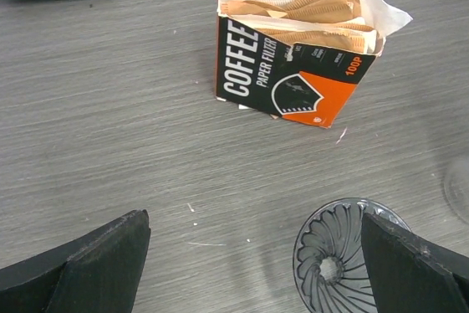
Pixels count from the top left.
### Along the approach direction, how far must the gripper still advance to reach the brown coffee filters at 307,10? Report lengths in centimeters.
20.3cm

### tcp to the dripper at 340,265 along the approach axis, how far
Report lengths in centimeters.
7.9cm

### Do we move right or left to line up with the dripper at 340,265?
right

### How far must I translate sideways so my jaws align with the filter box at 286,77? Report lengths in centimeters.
2.7cm right

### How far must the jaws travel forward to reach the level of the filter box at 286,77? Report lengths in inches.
8.1in

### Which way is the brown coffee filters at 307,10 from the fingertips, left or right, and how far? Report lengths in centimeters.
4.0cm right

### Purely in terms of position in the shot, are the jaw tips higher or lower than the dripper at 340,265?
higher

